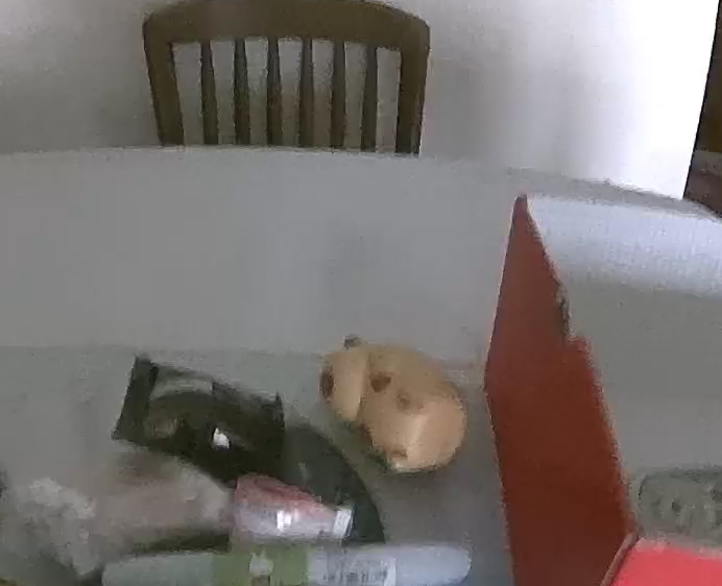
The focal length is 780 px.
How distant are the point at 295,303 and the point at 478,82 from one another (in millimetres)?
943

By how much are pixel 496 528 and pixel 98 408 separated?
207 millimetres

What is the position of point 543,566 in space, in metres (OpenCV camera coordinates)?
(0.067, 0.094, 0.260)

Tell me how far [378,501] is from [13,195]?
0.431 meters

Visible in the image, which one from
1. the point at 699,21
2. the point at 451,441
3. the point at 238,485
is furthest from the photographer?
the point at 699,21

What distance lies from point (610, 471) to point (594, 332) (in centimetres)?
19.5

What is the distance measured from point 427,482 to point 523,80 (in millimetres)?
1080

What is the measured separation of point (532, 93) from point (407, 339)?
98.1cm

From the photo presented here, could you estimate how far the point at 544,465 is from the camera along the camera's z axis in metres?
0.282

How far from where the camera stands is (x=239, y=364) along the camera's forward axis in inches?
16.41

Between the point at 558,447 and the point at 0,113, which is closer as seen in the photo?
the point at 558,447

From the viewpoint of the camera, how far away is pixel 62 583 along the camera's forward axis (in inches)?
11.14

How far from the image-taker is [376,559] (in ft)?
0.940

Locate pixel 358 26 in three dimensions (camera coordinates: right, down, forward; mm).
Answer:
(8, -426, 1187)

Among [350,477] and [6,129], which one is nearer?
[350,477]

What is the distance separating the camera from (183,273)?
494 millimetres

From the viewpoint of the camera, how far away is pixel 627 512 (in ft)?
0.632

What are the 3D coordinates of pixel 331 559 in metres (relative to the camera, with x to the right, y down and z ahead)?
(-0.010, 0.101, 0.283)

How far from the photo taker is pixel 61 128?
52.20 inches

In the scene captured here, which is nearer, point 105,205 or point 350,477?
point 350,477

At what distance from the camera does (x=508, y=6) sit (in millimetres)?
1227

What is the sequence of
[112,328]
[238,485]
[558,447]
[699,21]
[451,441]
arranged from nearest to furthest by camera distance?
[558,447] < [238,485] < [451,441] < [112,328] < [699,21]

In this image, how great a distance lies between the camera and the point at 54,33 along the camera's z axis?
4.046 feet
